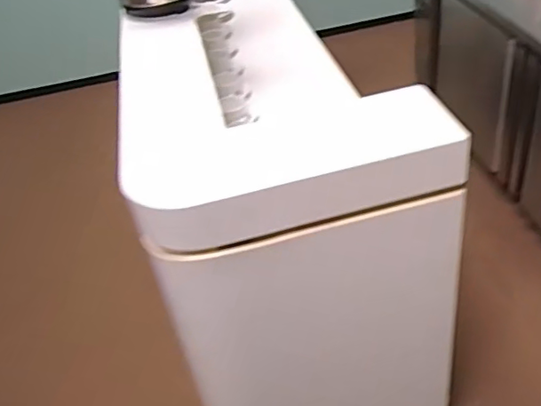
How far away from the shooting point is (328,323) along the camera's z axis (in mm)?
1254

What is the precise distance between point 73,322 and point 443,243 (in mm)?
806

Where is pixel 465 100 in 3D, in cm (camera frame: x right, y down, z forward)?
(76.1, -40.2, 220.2)

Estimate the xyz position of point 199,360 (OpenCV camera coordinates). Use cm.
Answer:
(-15.1, 33.0, 126.3)

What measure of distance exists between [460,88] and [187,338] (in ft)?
5.104

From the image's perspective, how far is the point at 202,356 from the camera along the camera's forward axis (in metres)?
1.252

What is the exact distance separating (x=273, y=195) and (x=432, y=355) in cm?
59.9

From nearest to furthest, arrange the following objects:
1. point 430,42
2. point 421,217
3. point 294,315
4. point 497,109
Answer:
point 421,217
point 294,315
point 497,109
point 430,42

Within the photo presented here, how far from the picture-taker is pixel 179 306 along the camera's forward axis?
1119 mm

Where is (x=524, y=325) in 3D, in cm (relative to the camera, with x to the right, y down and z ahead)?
(76.9, 36.6, 176.5)

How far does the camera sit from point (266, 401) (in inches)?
53.76

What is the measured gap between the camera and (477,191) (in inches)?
82.53

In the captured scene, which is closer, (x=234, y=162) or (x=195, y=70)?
(x=234, y=162)

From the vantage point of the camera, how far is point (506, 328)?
1.749 metres

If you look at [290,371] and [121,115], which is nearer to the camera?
[121,115]

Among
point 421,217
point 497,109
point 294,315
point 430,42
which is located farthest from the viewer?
point 430,42

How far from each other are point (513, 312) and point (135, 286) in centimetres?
114.4

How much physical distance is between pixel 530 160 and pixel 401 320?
0.897 metres

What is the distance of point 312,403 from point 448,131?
746 mm

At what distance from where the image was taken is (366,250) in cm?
113.0

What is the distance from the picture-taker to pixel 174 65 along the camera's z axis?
1306mm

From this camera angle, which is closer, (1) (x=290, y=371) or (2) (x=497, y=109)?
(1) (x=290, y=371)

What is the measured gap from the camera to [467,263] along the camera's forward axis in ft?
6.259
